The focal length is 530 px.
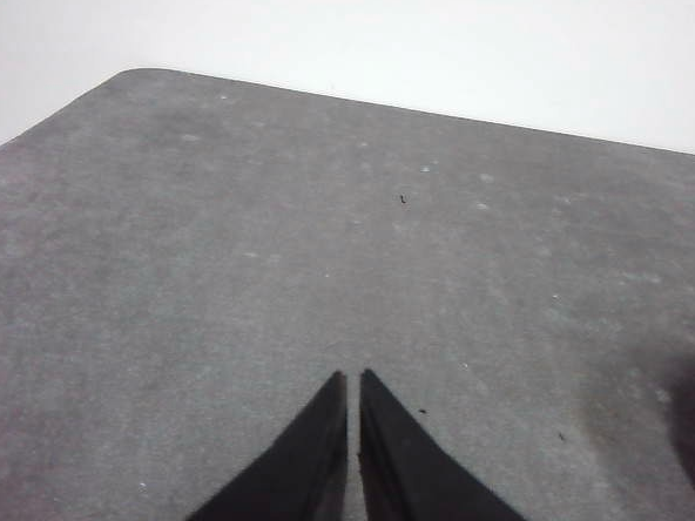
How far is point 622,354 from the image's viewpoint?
342 millimetres

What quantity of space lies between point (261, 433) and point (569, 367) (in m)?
0.190

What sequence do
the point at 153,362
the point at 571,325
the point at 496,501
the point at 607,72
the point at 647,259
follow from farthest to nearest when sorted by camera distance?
the point at 607,72
the point at 647,259
the point at 571,325
the point at 153,362
the point at 496,501

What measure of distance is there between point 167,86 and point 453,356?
51.2 cm

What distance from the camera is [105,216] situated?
0.387 m

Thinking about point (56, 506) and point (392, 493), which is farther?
point (56, 506)

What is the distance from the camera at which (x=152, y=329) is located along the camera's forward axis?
29.8 centimetres

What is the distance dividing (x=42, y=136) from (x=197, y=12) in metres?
0.277

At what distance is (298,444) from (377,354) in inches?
8.74

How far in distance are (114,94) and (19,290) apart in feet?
1.190

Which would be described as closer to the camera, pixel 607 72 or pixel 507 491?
pixel 507 491

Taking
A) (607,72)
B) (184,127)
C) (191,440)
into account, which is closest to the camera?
(191,440)

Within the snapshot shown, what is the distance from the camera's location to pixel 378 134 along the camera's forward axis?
0.623 m

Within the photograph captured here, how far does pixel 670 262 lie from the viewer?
0.462m

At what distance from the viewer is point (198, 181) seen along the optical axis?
455 mm

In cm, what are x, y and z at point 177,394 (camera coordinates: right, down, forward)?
(-8.3, 6.6, 26.3)

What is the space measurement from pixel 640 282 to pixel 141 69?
62.3 centimetres

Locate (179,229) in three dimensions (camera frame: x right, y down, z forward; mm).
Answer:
(-122, -23, 388)

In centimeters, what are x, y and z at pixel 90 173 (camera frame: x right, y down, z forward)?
(-20.9, -7.1, 43.9)

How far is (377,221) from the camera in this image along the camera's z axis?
1.458 ft

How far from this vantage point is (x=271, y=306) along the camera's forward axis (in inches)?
12.98

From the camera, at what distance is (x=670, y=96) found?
70.5 cm

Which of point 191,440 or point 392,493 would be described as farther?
point 191,440
